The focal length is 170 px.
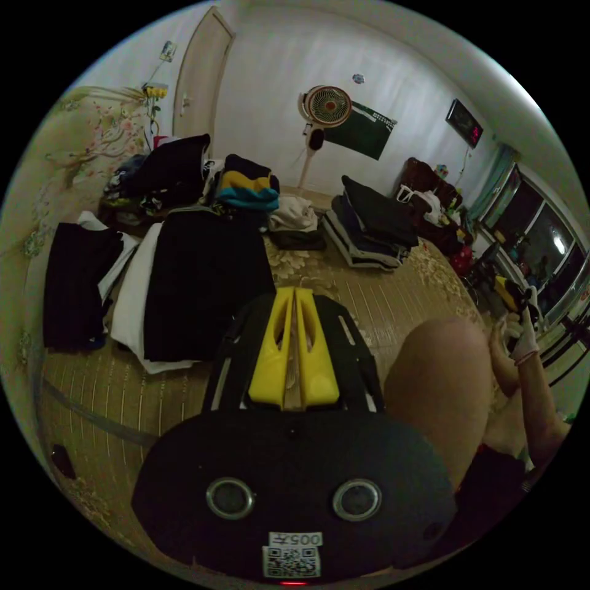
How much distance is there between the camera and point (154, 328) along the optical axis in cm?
24.0

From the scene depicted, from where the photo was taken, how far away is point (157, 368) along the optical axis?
24.6 centimetres

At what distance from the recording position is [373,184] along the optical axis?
83.69 inches

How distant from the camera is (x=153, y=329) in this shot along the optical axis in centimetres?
23.9

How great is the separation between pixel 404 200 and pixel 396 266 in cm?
199.8

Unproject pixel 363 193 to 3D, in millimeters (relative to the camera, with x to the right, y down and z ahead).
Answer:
(287, -467, 644)

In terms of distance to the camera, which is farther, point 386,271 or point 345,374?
point 386,271

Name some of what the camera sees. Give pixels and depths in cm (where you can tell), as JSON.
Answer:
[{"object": "woven mat", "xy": [393, 306], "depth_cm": 60.1}, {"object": "white garment", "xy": [132, 295]}, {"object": "black garment", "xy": [206, 285], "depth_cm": 31.4}]

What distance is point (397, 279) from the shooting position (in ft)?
2.34

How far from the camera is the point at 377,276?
68.2 cm

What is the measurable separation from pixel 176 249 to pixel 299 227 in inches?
17.95

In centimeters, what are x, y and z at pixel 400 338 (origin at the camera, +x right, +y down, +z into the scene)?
(34.8, 13.0, 52.0)

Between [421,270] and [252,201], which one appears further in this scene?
[421,270]

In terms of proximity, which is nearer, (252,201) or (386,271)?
(252,201)

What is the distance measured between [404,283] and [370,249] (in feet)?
0.85

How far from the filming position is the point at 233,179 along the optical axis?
0.44 m

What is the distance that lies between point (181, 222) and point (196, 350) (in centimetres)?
32.6

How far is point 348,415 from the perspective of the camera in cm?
5.0
